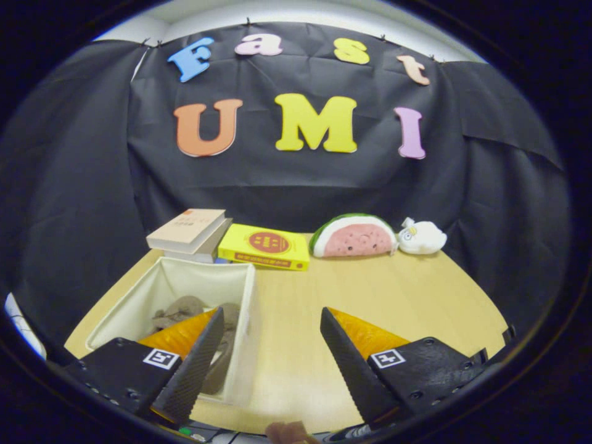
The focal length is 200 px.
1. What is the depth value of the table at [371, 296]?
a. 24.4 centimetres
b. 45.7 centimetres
b
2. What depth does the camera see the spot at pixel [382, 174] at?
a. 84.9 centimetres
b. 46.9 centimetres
a
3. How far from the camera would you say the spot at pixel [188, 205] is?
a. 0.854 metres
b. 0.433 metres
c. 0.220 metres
a
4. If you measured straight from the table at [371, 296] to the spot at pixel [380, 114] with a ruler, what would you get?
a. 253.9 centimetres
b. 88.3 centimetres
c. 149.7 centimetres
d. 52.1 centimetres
b
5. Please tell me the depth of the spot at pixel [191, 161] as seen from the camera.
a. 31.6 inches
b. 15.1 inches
a
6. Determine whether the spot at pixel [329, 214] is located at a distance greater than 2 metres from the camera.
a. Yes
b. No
b
